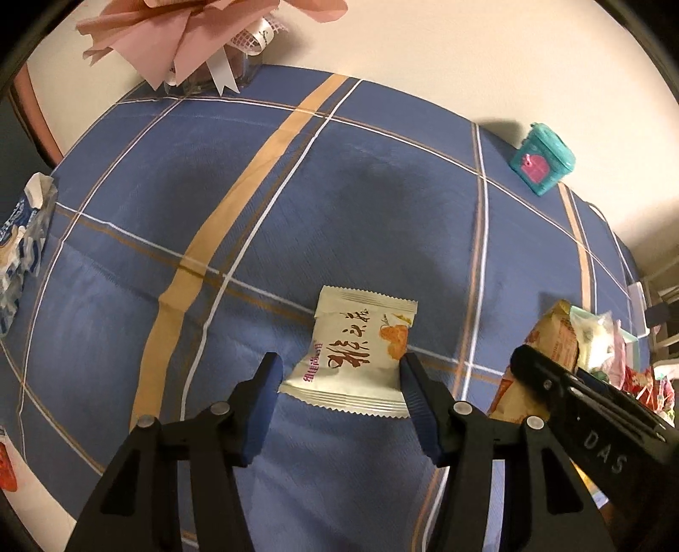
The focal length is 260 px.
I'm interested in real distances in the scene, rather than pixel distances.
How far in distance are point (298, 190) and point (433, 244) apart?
12.7cm

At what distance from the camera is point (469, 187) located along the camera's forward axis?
9.90 inches

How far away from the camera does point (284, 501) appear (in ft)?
0.437

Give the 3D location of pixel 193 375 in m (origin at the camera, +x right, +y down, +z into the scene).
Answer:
(-0.100, 0.057, 0.154)

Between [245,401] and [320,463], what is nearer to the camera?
[245,401]

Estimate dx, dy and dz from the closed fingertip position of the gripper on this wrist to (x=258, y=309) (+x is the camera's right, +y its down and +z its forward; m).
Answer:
(-0.056, -0.022, 0.047)

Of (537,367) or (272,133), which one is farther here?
(272,133)

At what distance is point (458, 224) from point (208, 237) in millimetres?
226

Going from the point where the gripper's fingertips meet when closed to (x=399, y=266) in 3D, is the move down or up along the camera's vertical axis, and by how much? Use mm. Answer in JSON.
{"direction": "up", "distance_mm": 55}

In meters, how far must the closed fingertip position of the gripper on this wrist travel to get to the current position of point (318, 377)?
0.029

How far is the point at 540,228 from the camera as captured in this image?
0.256 metres

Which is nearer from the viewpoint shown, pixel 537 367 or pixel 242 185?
pixel 537 367

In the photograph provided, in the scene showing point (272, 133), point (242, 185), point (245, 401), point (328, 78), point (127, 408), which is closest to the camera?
point (245, 401)

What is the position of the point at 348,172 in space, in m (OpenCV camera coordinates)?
(0.010, -0.114, 0.231)

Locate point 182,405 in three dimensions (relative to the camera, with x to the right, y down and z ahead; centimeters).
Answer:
(-10.8, 7.8, 14.5)

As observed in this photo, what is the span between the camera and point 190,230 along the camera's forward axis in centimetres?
18.9

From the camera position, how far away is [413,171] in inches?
9.64

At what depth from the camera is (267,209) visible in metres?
0.205

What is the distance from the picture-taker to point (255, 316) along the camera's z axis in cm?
17.5

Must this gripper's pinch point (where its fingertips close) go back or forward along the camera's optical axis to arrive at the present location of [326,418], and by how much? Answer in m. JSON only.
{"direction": "forward", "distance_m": 0.028}

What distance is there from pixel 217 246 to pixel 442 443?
19.5 centimetres

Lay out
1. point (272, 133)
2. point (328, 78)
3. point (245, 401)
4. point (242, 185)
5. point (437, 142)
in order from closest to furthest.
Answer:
1. point (245, 401)
2. point (242, 185)
3. point (272, 133)
4. point (437, 142)
5. point (328, 78)

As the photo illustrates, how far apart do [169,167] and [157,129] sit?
0.100 meters

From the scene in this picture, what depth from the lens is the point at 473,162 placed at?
10.75 inches

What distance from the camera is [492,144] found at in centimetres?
30.6

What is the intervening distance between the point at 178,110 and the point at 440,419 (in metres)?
0.424

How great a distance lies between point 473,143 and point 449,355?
29.9 cm
